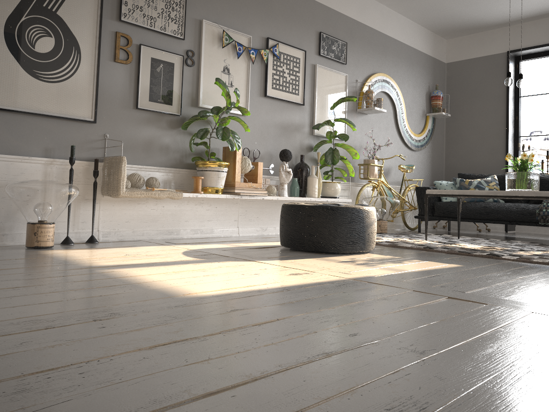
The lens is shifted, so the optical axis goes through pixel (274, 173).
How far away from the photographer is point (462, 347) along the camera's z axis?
127 cm

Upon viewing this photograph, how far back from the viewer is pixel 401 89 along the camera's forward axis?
21.8 ft

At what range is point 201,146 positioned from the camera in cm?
426

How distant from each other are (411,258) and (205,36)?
2.61 metres

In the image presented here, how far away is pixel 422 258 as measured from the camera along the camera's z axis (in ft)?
10.7

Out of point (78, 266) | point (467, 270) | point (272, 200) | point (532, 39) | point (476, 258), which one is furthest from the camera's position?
point (532, 39)

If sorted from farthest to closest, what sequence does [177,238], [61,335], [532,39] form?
1. [532,39]
2. [177,238]
3. [61,335]

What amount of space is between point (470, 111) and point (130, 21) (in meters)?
5.43

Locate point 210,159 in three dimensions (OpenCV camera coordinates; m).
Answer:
(-0.58, -0.13, 4.33)

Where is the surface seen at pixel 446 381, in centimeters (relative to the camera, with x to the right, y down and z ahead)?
(37, 45, 102)

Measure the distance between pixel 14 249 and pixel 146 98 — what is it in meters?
1.52

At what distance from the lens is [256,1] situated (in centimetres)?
474

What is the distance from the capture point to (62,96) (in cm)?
339

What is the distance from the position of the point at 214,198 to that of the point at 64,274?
2267 mm

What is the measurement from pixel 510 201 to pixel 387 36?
8.68ft

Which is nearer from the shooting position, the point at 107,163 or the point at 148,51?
the point at 107,163

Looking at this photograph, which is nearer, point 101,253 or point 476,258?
point 101,253

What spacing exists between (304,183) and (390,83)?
2.30 m

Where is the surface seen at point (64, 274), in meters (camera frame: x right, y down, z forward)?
(-0.94, 0.45, 2.13)

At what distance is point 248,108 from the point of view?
15.1ft

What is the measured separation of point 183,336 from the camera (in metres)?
1.27

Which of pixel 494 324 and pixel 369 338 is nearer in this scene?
pixel 369 338

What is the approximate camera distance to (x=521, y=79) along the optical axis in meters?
4.34
